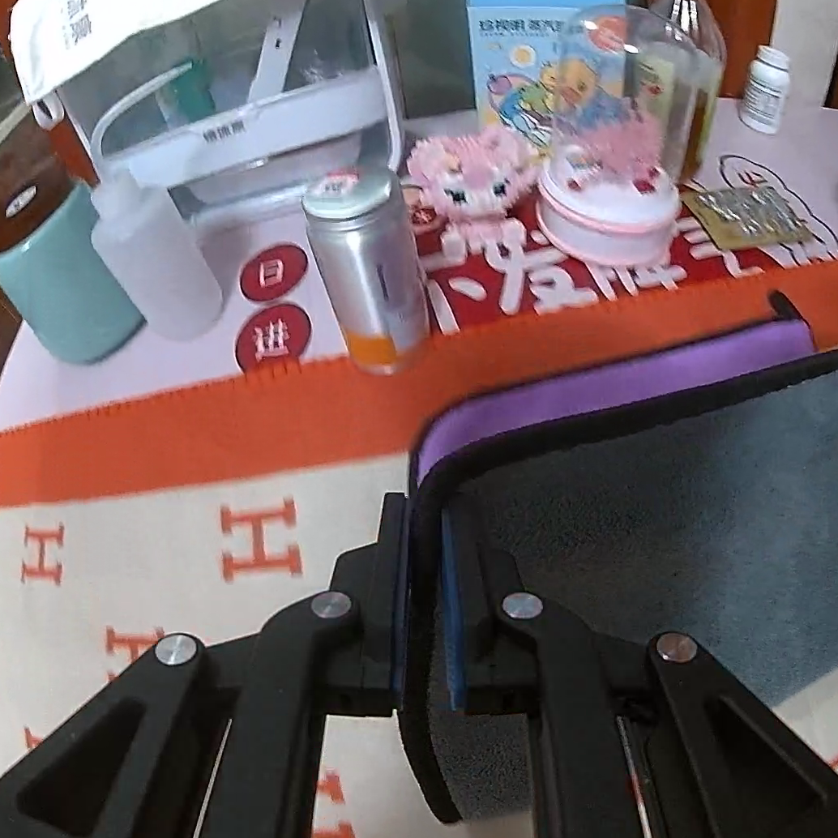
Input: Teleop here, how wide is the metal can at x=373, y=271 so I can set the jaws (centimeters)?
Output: Approximately 4.9 centimeters.
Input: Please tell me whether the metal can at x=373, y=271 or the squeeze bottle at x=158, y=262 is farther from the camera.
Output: Farther: the squeeze bottle
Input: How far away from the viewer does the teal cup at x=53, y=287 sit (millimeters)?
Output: 279 millimeters.
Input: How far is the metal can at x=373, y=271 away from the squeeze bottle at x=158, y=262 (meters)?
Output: Looks like 0.159 meters.
